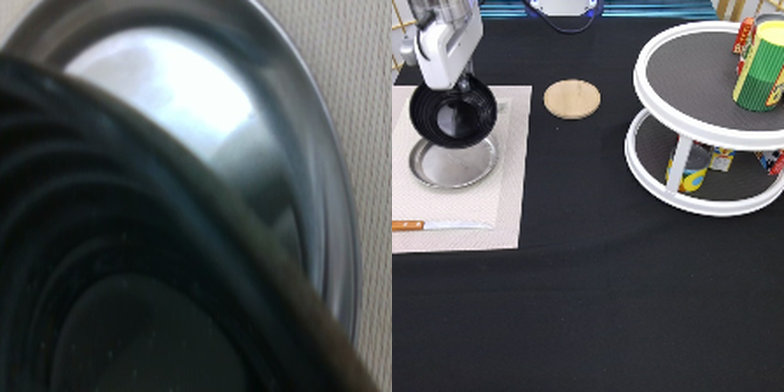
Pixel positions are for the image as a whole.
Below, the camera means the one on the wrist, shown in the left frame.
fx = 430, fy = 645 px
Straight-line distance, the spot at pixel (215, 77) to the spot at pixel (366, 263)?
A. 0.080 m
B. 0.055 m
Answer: A.
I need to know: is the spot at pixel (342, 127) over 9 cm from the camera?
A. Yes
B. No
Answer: A.
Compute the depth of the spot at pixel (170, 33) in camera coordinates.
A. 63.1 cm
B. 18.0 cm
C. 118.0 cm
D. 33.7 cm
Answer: B.
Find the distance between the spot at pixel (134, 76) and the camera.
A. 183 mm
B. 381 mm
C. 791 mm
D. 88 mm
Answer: A.
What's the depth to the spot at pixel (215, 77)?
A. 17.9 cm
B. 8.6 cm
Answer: A.
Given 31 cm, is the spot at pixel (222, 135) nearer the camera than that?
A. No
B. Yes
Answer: B.
